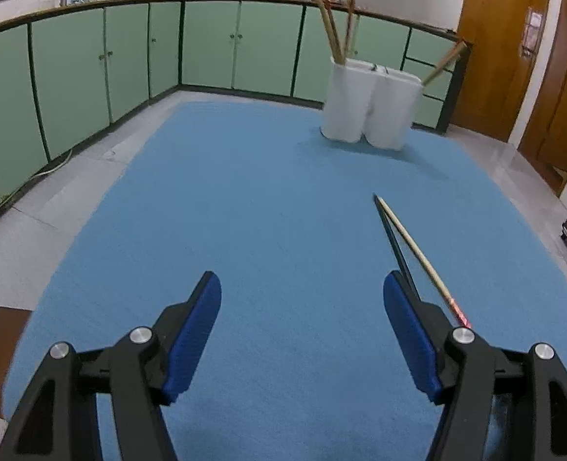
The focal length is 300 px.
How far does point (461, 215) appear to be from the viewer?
1.124 feet

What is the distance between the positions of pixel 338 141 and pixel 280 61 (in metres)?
1.802

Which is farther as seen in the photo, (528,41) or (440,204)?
(528,41)

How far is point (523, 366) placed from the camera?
6.0 cm

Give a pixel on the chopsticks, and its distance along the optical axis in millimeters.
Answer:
(418, 254), 277 millimeters

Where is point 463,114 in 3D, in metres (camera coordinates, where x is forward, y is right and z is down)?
(2.309, 1.692, -1.069)

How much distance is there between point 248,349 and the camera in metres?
0.196

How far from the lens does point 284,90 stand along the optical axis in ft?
6.739

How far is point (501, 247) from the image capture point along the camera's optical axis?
0.301 m

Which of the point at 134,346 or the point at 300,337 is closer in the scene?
the point at 134,346

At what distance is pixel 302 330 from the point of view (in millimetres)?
212

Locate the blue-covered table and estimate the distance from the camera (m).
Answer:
(252, 225), 0.292 m

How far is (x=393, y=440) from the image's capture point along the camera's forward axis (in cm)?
14.9

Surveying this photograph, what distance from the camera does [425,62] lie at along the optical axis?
1674 millimetres

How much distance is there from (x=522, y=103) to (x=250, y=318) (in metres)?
3.236

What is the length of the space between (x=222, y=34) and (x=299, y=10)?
60.4 centimetres

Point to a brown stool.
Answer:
[0, 352]

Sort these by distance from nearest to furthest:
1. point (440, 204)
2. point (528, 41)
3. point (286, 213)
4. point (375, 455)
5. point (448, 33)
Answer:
point (375, 455)
point (286, 213)
point (440, 204)
point (448, 33)
point (528, 41)

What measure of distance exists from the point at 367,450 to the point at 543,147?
11.041 feet

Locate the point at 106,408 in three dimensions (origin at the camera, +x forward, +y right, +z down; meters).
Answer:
(0.143, -0.115, 0.117)
